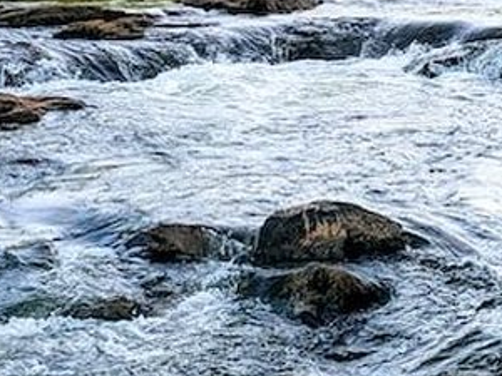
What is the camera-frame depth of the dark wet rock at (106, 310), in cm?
488.3
